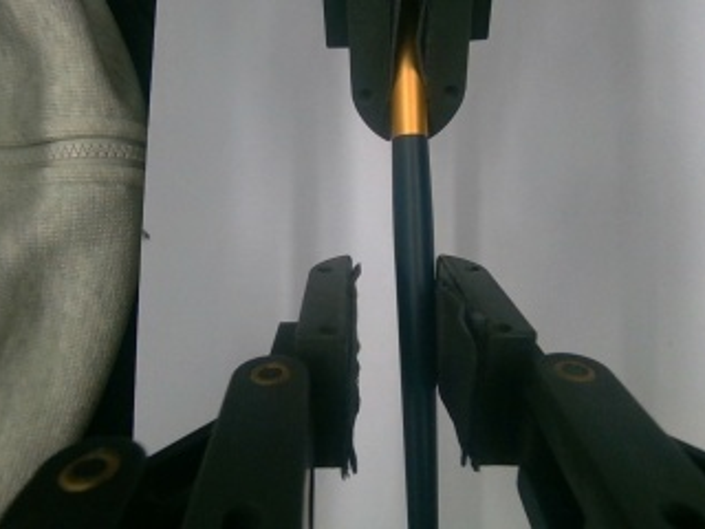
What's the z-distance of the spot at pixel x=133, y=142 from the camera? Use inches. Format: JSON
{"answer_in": 8.1}
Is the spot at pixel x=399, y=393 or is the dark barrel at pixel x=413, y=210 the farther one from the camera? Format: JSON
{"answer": "spot at pixel x=399, y=393"}
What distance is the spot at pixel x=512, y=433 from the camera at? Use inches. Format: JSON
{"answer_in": 3.0}
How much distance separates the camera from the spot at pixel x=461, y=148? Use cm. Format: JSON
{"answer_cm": 16.3}
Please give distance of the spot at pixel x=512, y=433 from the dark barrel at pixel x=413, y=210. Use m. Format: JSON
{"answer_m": 0.041}
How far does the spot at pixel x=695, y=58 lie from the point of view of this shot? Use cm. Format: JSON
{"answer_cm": 15.8}
